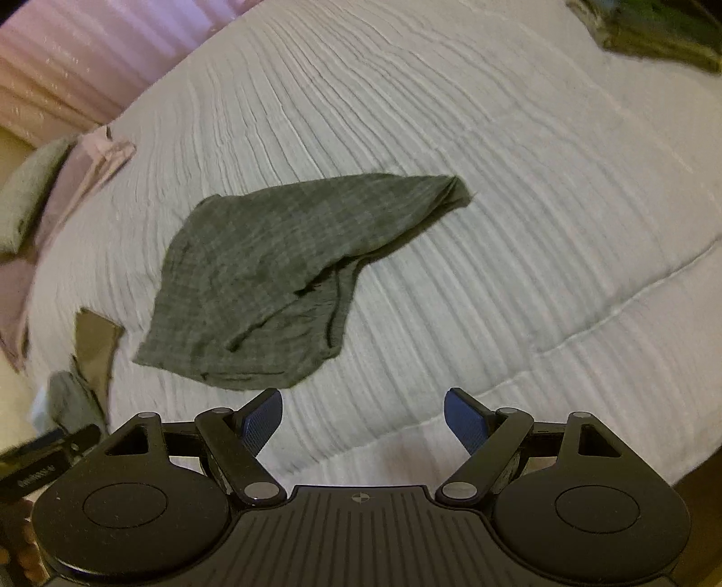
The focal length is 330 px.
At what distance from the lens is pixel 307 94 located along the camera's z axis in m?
0.46

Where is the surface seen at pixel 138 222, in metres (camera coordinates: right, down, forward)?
(-0.411, -0.180, 0.530)

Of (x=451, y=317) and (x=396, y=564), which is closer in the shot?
(x=396, y=564)

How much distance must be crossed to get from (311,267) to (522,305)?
21.9 cm

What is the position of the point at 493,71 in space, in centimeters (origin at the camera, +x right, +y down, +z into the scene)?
(19.0, -34.0, 35.0)

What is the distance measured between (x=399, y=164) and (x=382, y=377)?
24.1 centimetres

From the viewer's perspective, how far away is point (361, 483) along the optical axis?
0.29 metres

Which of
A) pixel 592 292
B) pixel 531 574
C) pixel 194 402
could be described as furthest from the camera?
pixel 194 402

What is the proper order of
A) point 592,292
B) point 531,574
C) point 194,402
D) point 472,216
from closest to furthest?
point 531,574
point 592,292
point 472,216
point 194,402

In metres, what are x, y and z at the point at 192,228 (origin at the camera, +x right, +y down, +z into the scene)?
(-0.247, -0.135, 0.461)

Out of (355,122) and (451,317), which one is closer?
(451,317)

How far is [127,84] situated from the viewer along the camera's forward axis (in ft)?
3.37

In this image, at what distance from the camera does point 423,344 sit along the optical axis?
305mm

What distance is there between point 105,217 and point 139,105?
546 mm

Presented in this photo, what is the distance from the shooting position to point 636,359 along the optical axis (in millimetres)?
221

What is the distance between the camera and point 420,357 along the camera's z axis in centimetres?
30.3

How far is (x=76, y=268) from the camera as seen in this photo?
19.51 inches

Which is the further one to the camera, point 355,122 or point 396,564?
point 355,122

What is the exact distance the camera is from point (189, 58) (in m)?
0.73

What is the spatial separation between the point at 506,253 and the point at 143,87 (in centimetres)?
173.2

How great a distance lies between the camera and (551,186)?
292 mm

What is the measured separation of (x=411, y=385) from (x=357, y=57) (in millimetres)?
519

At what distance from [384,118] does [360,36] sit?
0.842 ft
